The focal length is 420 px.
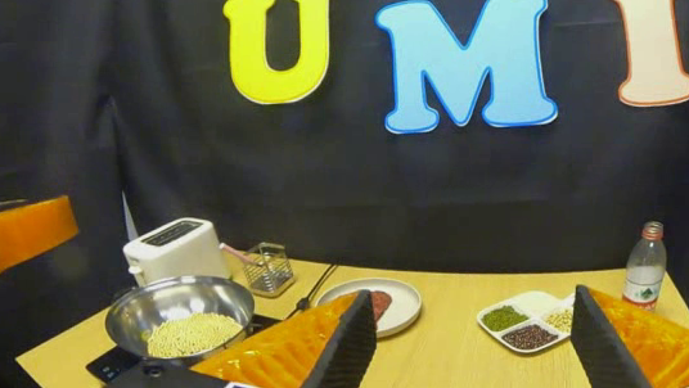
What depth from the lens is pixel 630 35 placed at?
57.5 cm

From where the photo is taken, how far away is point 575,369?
482 millimetres

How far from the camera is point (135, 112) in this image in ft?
3.725

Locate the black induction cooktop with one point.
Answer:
(111,365)

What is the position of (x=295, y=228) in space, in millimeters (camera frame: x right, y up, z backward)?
(-126, -98, -1031)

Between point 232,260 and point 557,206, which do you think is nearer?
point 557,206

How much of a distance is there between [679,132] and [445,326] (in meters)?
0.611

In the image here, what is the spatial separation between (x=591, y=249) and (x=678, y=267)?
8.41 inches

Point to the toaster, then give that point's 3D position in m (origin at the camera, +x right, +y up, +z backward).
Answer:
[174,251], at (-0.369, -0.148, -0.826)

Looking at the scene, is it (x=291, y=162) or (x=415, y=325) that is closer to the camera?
(x=415, y=325)

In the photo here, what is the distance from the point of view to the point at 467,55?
72.4 centimetres

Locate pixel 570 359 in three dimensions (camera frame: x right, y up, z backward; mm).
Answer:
(303, -297, -506)

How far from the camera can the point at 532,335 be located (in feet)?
1.872

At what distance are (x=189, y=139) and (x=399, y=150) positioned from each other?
62.3 cm

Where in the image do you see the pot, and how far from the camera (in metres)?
(180, 320), 0.690 metres

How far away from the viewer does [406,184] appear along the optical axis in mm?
867

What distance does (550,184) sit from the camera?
737mm

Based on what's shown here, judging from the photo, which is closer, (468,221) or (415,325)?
(415,325)

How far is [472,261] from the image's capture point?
0.860m

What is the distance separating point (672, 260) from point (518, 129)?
480 millimetres
